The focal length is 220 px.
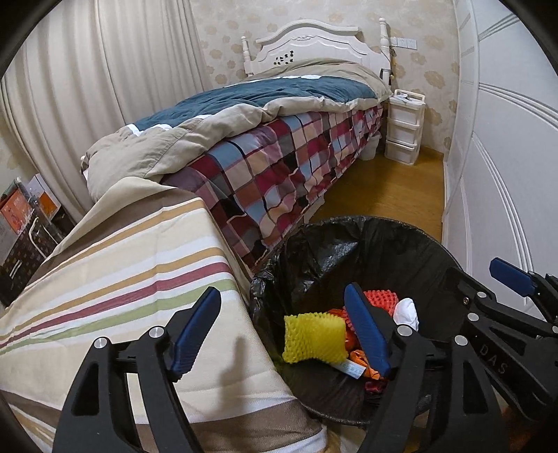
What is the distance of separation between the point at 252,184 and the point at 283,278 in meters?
0.320

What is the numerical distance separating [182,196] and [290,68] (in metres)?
1.893

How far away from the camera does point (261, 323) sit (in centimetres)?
21.0

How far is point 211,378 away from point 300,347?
5.62 inches

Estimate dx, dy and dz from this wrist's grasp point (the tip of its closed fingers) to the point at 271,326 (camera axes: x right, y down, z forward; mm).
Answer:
(-10, 70, 97)

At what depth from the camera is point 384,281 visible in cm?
29.1

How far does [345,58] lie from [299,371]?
2115 millimetres

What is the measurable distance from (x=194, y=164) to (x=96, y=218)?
0.226 meters

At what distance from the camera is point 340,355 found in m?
0.225

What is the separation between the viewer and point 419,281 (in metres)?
0.255

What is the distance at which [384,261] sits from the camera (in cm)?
29.3

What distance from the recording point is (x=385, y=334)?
0.070 m

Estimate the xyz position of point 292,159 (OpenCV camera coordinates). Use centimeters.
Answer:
(3.6, -22.8, 62.8)

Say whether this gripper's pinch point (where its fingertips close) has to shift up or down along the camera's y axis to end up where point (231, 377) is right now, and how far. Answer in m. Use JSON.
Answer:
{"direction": "down", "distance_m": 0.055}

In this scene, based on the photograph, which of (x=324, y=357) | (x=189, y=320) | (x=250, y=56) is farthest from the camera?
(x=250, y=56)

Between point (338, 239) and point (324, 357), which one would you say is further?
point (338, 239)

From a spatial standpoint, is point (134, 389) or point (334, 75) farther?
point (334, 75)

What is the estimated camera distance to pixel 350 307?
105 millimetres

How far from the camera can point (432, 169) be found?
53.94 inches

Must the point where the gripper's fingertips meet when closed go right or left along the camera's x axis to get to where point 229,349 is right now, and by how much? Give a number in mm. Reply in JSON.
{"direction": "left", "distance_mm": 34}

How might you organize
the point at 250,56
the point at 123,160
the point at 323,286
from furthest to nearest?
the point at 250,56 → the point at 123,160 → the point at 323,286

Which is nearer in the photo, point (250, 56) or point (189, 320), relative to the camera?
point (189, 320)

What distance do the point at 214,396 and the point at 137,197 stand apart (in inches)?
10.65

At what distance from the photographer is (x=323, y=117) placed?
715 millimetres

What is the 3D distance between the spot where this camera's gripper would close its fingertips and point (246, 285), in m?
0.123

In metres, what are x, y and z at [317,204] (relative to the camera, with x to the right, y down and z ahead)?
(0.204, -0.163, 1.157)

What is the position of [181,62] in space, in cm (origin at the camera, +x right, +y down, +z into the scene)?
(-101.2, -175.1, 147.4)
